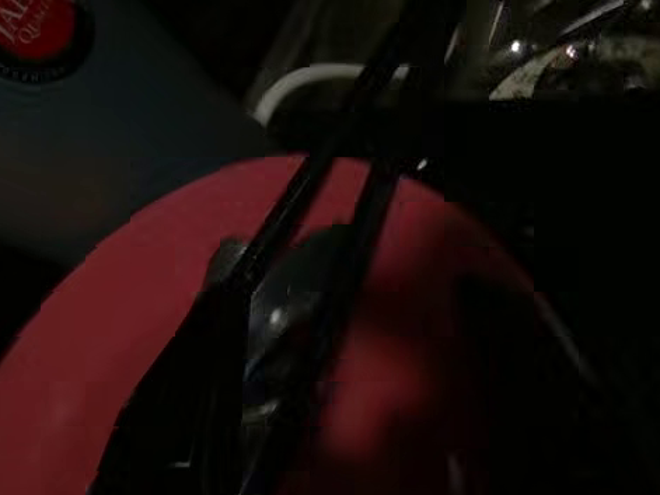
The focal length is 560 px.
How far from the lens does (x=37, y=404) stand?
0.202m

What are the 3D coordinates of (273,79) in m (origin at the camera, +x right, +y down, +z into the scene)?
(-0.040, -0.120, 0.392)

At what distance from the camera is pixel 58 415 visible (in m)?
0.200

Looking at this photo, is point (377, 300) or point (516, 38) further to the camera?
point (516, 38)

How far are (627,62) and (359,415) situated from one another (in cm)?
46.6

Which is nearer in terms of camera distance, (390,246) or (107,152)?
(390,246)

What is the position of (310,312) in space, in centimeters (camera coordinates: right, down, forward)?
(-0.5, 1.6, 13.9)

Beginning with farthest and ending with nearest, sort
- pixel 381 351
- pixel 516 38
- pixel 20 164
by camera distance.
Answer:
pixel 516 38
pixel 20 164
pixel 381 351

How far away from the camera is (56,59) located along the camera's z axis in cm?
17.1

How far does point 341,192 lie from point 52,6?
11.1cm

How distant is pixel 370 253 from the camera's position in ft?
0.473

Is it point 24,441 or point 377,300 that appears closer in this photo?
point 377,300

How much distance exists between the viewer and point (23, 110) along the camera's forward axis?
6.62 inches

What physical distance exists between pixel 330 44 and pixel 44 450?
13.13 inches

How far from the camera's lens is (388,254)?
0.144 meters

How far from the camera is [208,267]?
0.614 feet

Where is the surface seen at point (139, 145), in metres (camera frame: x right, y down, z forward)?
(-0.071, -0.038, 0.204)

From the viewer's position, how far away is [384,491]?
128 mm

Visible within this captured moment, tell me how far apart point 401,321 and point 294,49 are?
12.54 inches

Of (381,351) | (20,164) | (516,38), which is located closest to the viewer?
(381,351)

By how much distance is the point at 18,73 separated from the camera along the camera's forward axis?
0.536 feet

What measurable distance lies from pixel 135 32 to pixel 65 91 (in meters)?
0.041

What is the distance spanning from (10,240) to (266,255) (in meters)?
0.124
